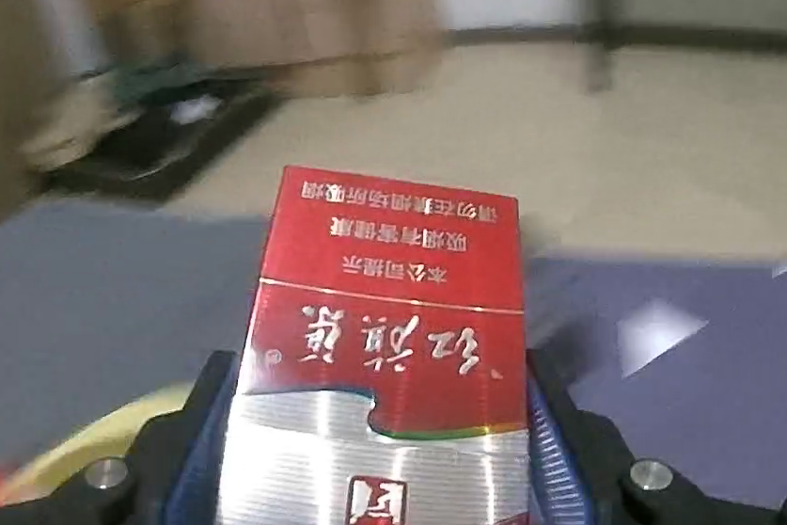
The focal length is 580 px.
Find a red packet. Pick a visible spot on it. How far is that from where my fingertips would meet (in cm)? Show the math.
Where the fingertips would meet: pixel (365, 370), depth ≈ 13.1 cm
Red packet: pixel (378, 413), depth ≈ 10.3 cm
Forward = object depth − fingertip depth = 10.3 − 13.1 = -2.8 cm
Right of the fingertips ≈ 0.2 cm
Down from the fingertips ≈ 0.1 cm
Distance = √(forward² + right² + down²) = √((-2.8)² + 0.2² + 0.1²) = 2.8 cm
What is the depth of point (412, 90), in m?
1.819
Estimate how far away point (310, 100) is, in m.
1.945
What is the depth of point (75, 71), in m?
1.980
